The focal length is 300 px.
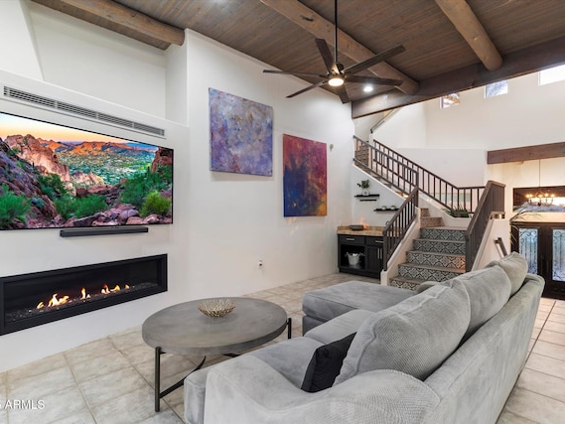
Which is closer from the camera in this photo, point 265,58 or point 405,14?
point 405,14

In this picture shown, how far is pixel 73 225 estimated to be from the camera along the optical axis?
3035mm

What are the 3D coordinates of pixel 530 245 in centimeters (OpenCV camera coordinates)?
(666, 91, 794)

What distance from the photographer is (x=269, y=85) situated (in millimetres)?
5157

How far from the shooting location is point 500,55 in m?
4.55

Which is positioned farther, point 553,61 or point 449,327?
point 553,61

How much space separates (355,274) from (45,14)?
6065 millimetres

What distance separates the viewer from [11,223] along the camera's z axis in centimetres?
262

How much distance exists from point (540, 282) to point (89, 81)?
5203mm

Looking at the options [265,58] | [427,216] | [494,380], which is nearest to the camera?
[494,380]

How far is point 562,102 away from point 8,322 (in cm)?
1018

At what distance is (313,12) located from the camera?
3.70m

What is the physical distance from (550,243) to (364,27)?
24.6 feet

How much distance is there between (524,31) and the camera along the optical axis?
398 cm

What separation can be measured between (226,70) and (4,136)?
2885 millimetres

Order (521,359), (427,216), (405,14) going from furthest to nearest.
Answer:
(427,216) → (405,14) → (521,359)

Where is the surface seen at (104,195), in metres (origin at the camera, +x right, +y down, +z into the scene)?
(-1.88, -0.18, 3.27)

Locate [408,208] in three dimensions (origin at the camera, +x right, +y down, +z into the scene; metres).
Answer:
(2.24, -0.07, 5.32)

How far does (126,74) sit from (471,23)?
14.7 ft

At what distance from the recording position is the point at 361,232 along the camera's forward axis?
601 cm

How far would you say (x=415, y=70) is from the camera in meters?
5.24

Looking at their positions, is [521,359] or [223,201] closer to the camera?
[521,359]

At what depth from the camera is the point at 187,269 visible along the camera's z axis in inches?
163
